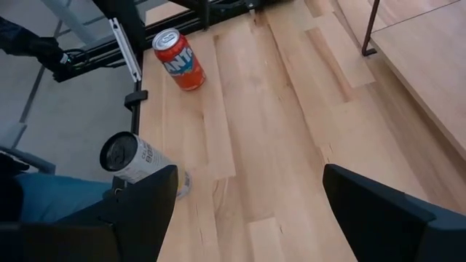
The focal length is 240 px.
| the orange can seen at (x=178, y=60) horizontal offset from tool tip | left 0.11 m |
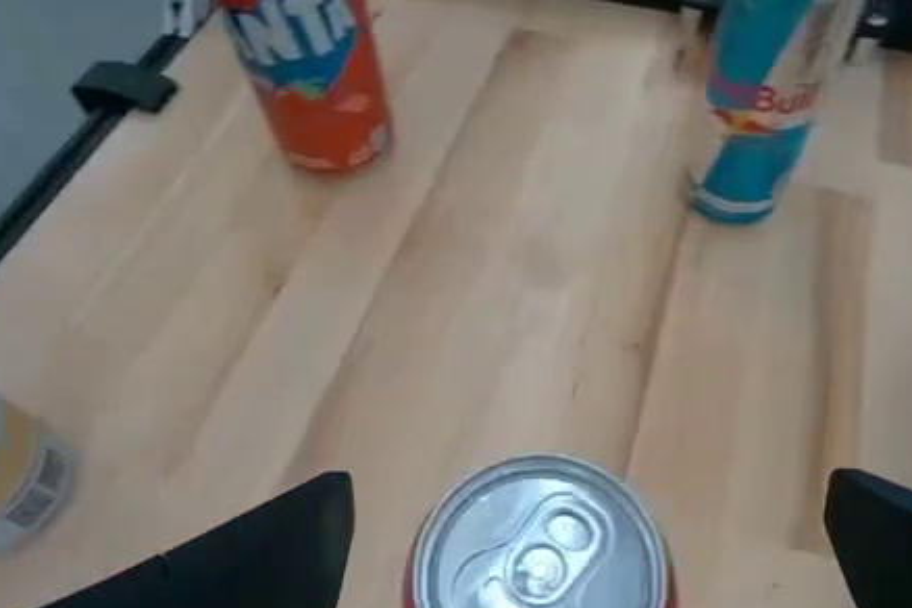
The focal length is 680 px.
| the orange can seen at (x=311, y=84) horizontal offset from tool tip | left 0.12 m |
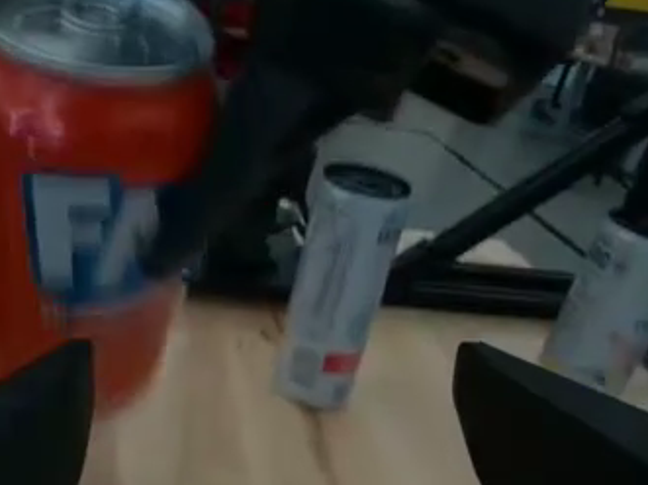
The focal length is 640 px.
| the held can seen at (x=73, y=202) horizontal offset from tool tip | left 0.04 m |
